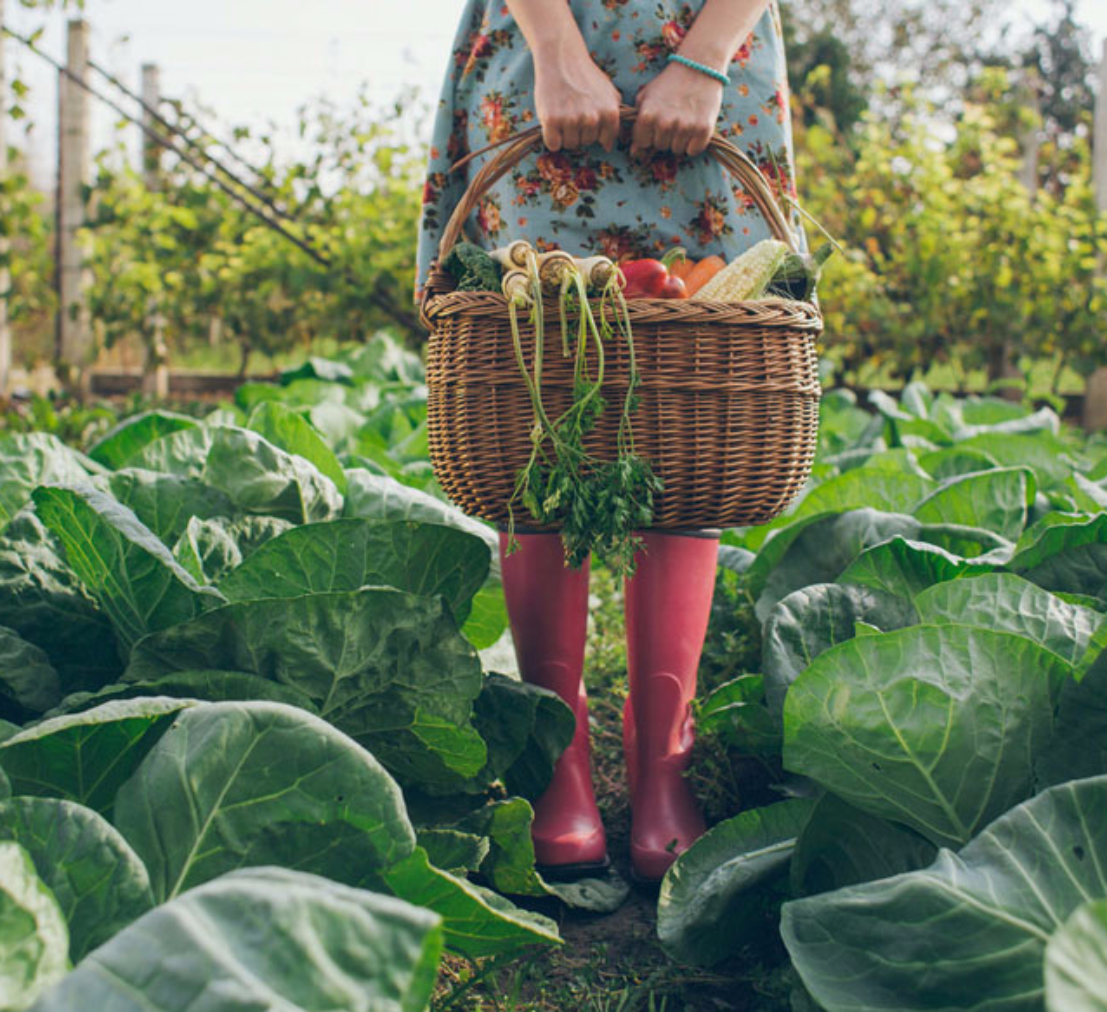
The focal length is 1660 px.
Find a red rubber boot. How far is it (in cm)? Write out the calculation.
Location: (665, 691)
Endpoints: (655, 879), (672, 535)
Size in pixels = √((672 − 655)² + (879 − 535)²) = 344 px
Real size ≈ 38.3 cm
Depth = focal length × real size ÷ size in pixels = 1660 × 38.3 ÷ 344 = 184.8 cm
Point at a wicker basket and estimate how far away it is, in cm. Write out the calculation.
Location: (686, 386)
Endpoints: (429, 361), (818, 407)
Size in pixels = √((818 − 429)² + (407 − 361)²) = 392 px
Real size ≈ 39.7 cm
Depth = focal length × real size ÷ size in pixels = 1660 × 39.7 ÷ 392 = 168.1 cm
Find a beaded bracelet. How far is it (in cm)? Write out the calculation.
Location: (700, 68)
Endpoints: (668, 54), (729, 80)
Size in pixels = √((729 − 668)² + (80 − 54)²) = 66 px
Real size ≈ 7.0 cm
Depth = focal length × real size ÷ size in pixels = 1660 × 7.0 ÷ 66 = 176.1 cm
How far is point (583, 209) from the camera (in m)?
1.86
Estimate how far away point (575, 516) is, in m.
1.59
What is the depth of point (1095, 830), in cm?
131.1
